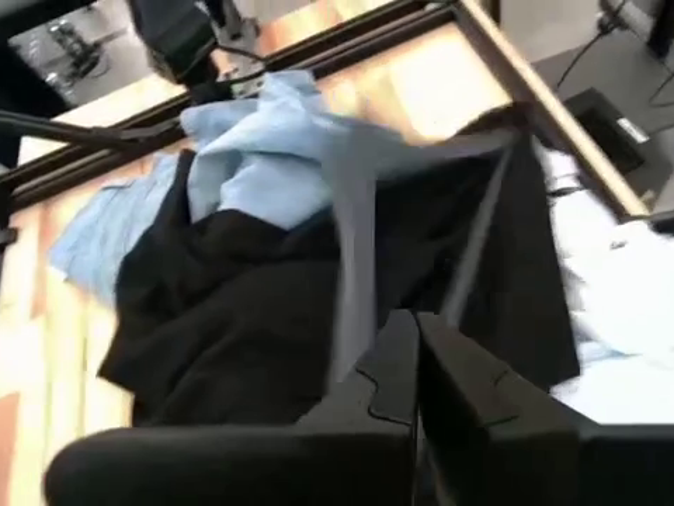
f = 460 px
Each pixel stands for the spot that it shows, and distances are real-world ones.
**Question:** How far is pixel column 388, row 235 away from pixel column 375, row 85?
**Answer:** Around 0.275 m

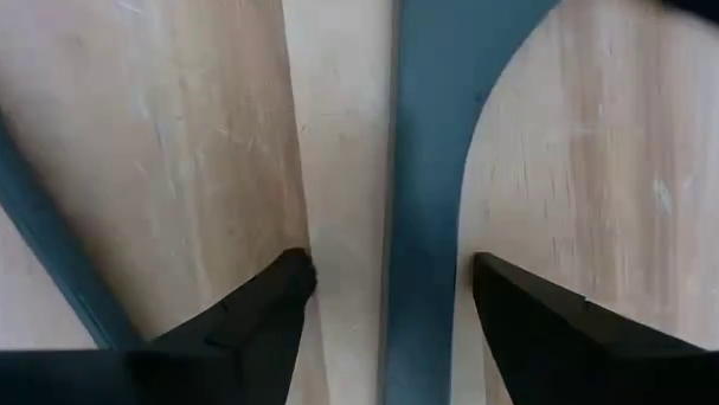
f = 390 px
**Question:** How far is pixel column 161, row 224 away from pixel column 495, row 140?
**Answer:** Around 0.090 m

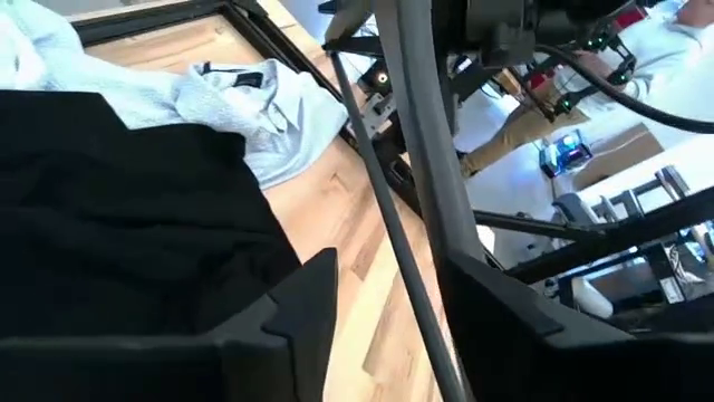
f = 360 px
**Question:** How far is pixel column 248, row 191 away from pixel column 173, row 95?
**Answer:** Around 0.142 m

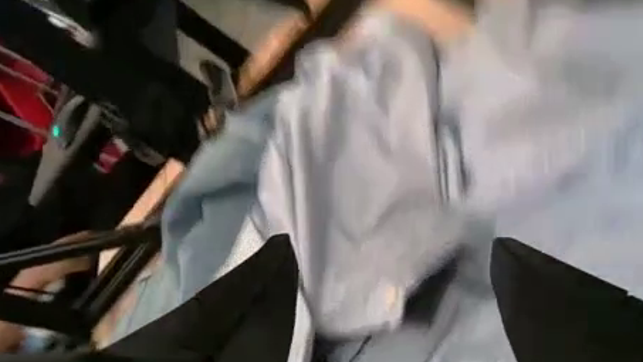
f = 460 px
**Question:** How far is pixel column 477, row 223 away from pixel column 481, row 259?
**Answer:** Around 0.020 m

